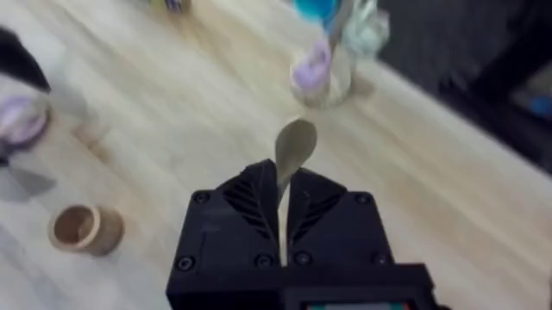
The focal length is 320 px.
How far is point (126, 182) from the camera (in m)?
0.441
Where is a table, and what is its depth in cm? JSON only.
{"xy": [198, 129], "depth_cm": 47.7}
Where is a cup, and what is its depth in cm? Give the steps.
Position in the image: (84, 230)
Edge pixels: (86, 205), (86, 253)
Size in pixels = 253 - 205 = 48 px
Actual size ≈ 5.6 cm
Distance from the camera = focal length · actual size / size in pixels = 320 · 5.6 / 48 = 37.3 cm
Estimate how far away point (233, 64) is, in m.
0.523
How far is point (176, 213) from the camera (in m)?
0.429
